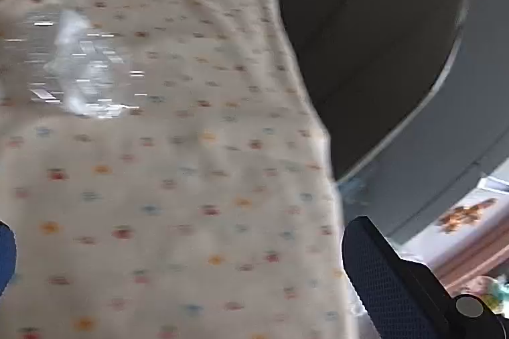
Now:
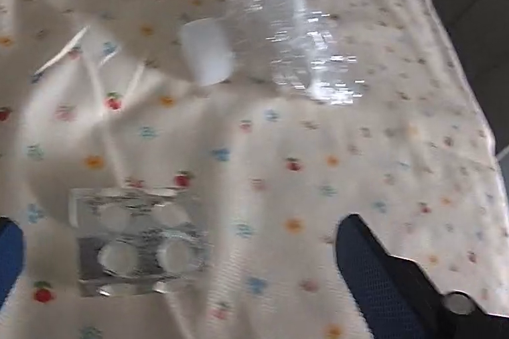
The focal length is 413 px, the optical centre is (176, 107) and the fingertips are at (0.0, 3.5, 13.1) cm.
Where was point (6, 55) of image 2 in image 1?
out of view
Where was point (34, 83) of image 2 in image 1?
out of view
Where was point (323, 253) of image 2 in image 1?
[77, 252]
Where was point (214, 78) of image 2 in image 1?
out of view
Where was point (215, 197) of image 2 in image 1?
out of view
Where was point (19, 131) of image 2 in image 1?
out of view
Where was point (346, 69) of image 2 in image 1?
[127, 84]
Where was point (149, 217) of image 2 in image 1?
out of view
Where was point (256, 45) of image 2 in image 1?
[17, 71]
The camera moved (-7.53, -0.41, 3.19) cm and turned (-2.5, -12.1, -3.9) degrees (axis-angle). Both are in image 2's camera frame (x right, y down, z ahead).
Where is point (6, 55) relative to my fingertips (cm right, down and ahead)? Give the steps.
In image 1: out of view, so can't triangulate
Depth by eye ≈ 17.9 cm
Right of the camera ≈ -7.9 cm
Down from the camera ≈ -2.4 cm
Offset = (right, down, depth) − fingertips = (-7.9, -2.4, 17.9) − (0.0, 3.5, 13.1) = (-7.9, -5.9, 4.8) cm
Would the fingertips close on that exact spot? no
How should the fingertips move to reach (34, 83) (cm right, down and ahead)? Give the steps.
In image 1: out of view, so can't triangulate
Depth by eye ≈ 16.8 cm
Right of the camera ≈ -6.0 cm
Down from the camera ≈ -1.0 cm
Offset = (right, down, depth) − fingertips = (-6.0, -1.0, 16.8) − (0.0, 3.5, 13.1) = (-6.0, -4.5, 3.7) cm
Would the fingertips close on that exact spot? no
